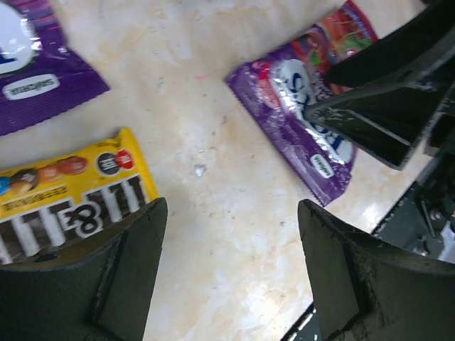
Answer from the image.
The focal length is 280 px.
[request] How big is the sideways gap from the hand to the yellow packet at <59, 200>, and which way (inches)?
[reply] left: 3.3
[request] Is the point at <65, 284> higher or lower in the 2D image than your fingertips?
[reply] lower
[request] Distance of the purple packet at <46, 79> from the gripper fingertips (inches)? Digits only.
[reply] 4.7
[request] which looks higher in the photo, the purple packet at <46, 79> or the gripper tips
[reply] the purple packet at <46, 79>
